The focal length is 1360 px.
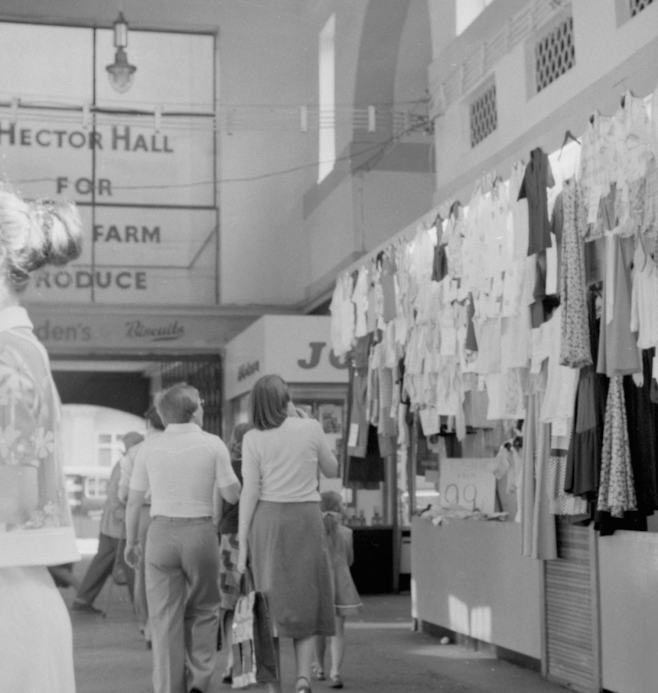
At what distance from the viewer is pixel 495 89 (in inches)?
343

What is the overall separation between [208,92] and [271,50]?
987mm

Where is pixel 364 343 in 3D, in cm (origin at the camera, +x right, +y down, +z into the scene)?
(25, -2, 959)

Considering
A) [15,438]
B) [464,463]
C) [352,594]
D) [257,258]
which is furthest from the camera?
[257,258]

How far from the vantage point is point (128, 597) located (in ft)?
37.8

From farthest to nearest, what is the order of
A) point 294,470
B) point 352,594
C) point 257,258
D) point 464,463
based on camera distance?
point 257,258 > point 464,463 > point 352,594 > point 294,470

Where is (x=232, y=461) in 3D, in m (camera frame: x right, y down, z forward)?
(-0.51, 0.61, 7.27)

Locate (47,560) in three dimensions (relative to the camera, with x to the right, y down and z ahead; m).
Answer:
(-0.42, 0.32, 2.02)

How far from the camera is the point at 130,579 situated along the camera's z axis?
8.02 m

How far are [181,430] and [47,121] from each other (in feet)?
14.5

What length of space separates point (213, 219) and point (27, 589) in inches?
347

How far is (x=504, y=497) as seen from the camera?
8.15m

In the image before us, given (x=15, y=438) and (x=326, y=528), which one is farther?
(x=326, y=528)

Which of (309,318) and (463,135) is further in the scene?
(309,318)

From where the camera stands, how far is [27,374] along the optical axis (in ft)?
6.73

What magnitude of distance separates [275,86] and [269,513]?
241 inches

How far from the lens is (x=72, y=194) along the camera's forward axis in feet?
34.0

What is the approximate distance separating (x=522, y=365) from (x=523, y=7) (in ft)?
8.39

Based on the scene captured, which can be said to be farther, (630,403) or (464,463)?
(464,463)

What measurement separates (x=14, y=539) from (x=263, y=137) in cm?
935

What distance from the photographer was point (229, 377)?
1264 centimetres

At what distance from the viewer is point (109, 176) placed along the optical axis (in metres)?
10.5

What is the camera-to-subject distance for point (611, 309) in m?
5.57
